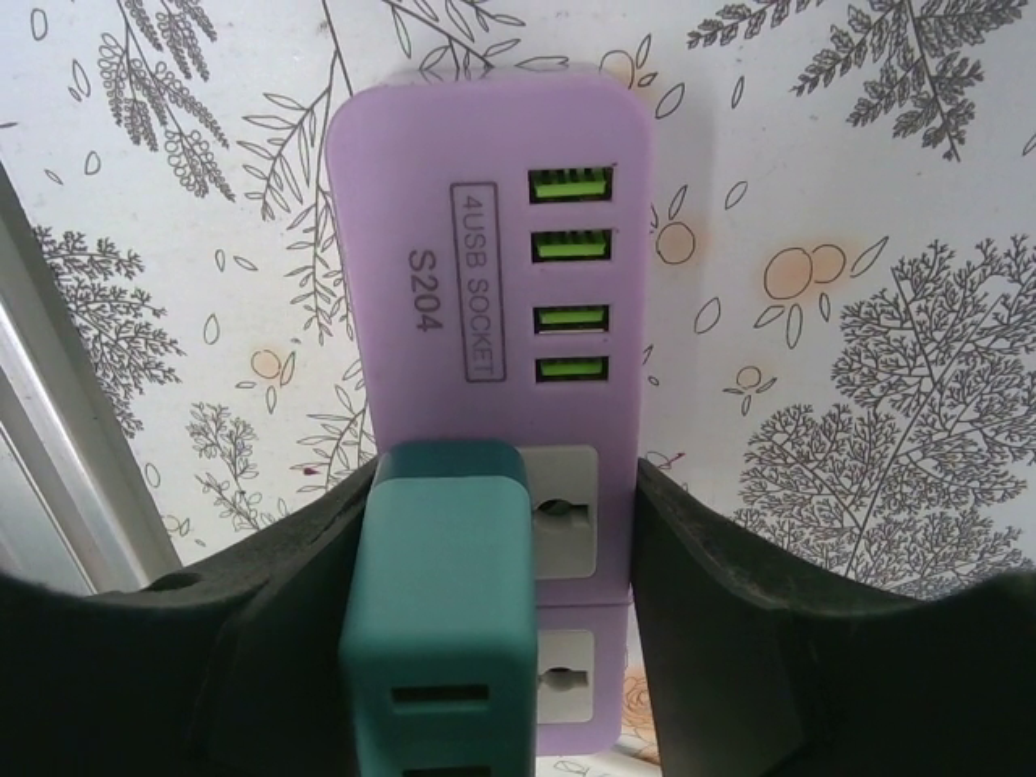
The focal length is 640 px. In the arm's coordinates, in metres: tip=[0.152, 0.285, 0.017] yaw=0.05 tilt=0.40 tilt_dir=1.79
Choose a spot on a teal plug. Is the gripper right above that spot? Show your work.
Teal plug: at (437, 651)
Going straight down, the gripper lands at: (513, 467)
Gap right in the image ~ -0.004 m
Gap up in the image ~ 0.016 m (as if seen from straight overhead; perspective puts the point's pixel below the landing spot)
Image right, in the arm's axes = (cos(yaw), sin(yaw)) = (cos(0.05), sin(0.05)) = (0.999, 0.050)
Image up, in the arm's axes = (-sin(yaw), cos(yaw)) = (-0.050, 0.999)
Move = gap right * image right + gap up * image up = -0.004 * (0.999, 0.050) + 0.016 * (-0.050, 0.999) = (-0.005, 0.016) m
New position = tip + move = (0.152, 0.285) + (-0.005, 0.016) = (0.147, 0.301) m
Length of the move = sqrt((-0.005)**2 + 0.016**2) = 0.017 m
Lined up (within 0.02 m)? 0.017 < 0.02, so yes
